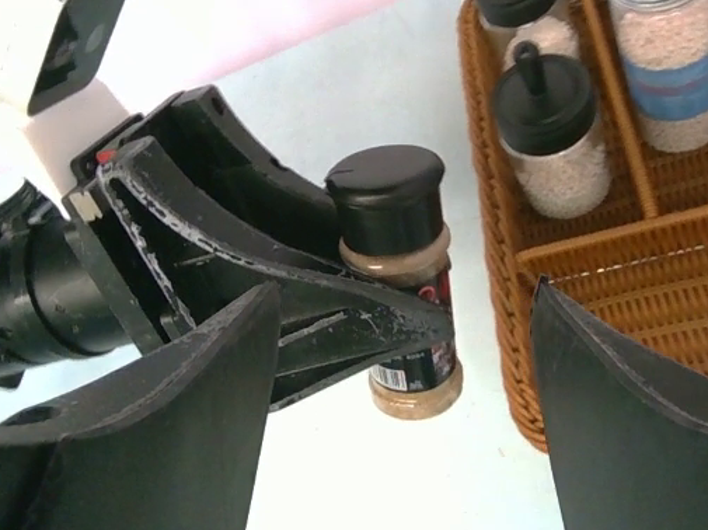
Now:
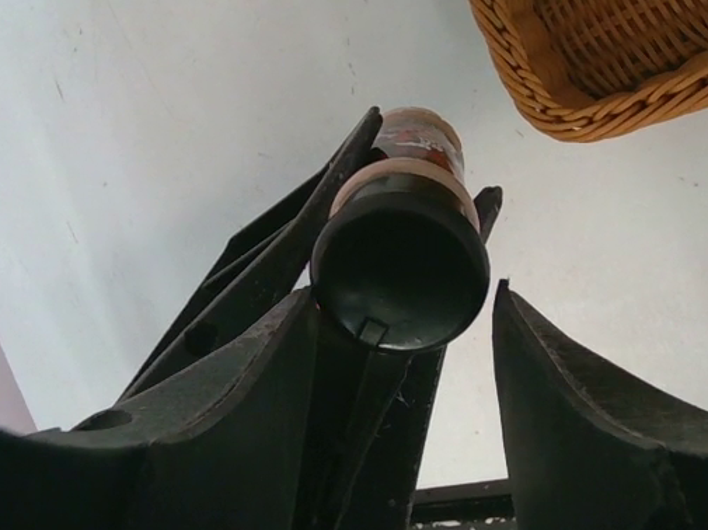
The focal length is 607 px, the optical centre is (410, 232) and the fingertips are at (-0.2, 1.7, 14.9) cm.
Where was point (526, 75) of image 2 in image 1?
[525, 388]
